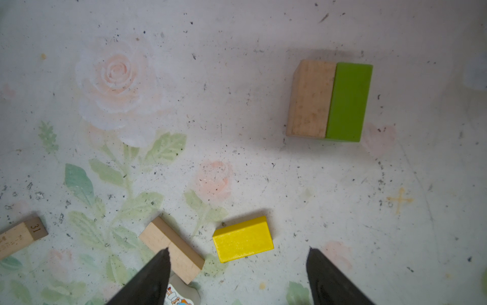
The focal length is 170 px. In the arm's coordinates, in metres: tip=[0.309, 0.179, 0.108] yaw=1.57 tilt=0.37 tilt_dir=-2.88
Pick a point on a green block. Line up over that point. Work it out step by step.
Green block: pixel (352, 74)
Going straight down, the gripper lands at: (245, 199)
Gap right in the image ≈ 0.091 m
Gap up in the image ≈ 0.112 m
Image right, in the arm's axes = (cos(yaw), sin(yaw)) = (cos(1.57), sin(1.57)) = (0.001, 1.000)
Image up, in the arm's axes = (-sin(yaw), cos(yaw)) = (-1.000, 0.001)
Move = gap right × image right + gap up × image up = 0.091 × (0.001, 1.000) + 0.112 × (-1.000, 0.001) = (-0.112, 0.091) m
New position = tip + move = (0.309, 0.179) + (-0.112, 0.091) = (0.197, 0.270) m
Distance to move = √((-0.112)² + 0.091²) = 0.144 m
Lined up already (within 0.02 m)? 0.144 ≥ 0.02, so no
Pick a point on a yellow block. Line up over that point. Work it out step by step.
Yellow block: pixel (242, 239)
Going straight down, the gripper lands at: (245, 199)
Gap right in the image ≈ -0.002 m
Gap up in the image ≈ -0.035 m
Image right, in the arm's axes = (cos(yaw), sin(yaw)) = (cos(1.57), sin(1.57)) = (0.001, 1.000)
Image up, in the arm's axes = (-sin(yaw), cos(yaw)) = (-1.000, 0.001)
Move = gap right × image right + gap up × image up = -0.002 × (0.001, 1.000) + (-0.035) × (-1.000, 0.001) = (0.035, -0.002) m
New position = tip + move = (0.309, 0.179) + (0.035, -0.002) = (0.344, 0.177) m
Distance to move = √(0.035² + (-0.002)²) = 0.035 m
Lined up already (within 0.02 m)? 0.035 ≥ 0.02, so no
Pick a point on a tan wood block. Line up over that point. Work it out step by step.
Tan wood block: pixel (313, 76)
Going straight down, the gripper lands at: (245, 199)
Gap right in the image ≈ 0.059 m
Gap up in the image ≈ 0.111 m
Image right, in the arm's axes = (cos(yaw), sin(yaw)) = (cos(1.57), sin(1.57)) = (0.001, 1.000)
Image up, in the arm's axes = (-sin(yaw), cos(yaw)) = (-1.000, 0.001)
Move = gap right × image right + gap up × image up = 0.059 × (0.001, 1.000) + 0.111 × (-1.000, 0.001) = (-0.111, 0.059) m
New position = tip + move = (0.309, 0.179) + (-0.111, 0.059) = (0.198, 0.238) m
Distance to move = √((-0.111)² + 0.059²) = 0.126 m
Lined up already (within 0.02 m)? 0.126 ≥ 0.02, so no
